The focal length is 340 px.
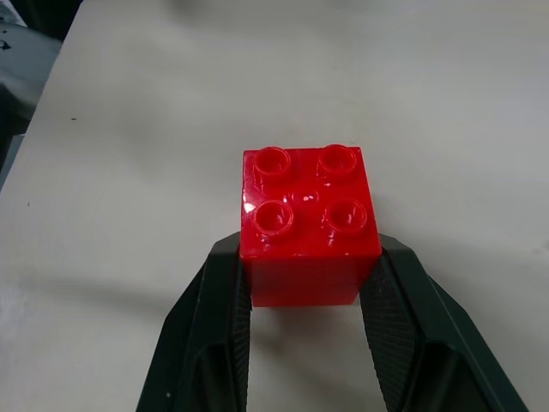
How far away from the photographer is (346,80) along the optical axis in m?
0.141

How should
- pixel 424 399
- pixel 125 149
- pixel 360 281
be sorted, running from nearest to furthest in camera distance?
pixel 424 399 → pixel 360 281 → pixel 125 149

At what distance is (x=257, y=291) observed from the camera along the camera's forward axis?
0.088 m

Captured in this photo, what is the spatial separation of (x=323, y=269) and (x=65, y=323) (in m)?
0.083

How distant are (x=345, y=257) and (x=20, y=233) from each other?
0.111 m

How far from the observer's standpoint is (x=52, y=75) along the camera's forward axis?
146 millimetres

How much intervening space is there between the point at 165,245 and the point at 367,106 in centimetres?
9.3

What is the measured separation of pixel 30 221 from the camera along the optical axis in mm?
119

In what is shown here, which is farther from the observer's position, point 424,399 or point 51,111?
point 51,111

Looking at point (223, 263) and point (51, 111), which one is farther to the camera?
point (51, 111)

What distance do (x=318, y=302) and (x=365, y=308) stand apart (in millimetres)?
13

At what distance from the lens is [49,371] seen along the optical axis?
3.87 inches

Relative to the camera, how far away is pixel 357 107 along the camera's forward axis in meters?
0.135

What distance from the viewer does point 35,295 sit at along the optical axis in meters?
0.108

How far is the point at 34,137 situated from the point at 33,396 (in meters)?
0.093

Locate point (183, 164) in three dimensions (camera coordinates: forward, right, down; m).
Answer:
(0.125, -0.032, -0.015)

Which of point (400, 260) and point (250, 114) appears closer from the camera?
point (400, 260)

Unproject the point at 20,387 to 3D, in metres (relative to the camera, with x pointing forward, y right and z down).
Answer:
(0.097, -0.072, 0.053)

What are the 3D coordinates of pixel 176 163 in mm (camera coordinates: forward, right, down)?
(125, -35, -15)

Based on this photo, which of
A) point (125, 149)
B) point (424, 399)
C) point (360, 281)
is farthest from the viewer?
point (125, 149)

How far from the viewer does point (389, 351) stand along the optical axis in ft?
0.228

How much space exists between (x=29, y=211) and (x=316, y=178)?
10.4 cm

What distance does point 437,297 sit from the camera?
0.065 meters
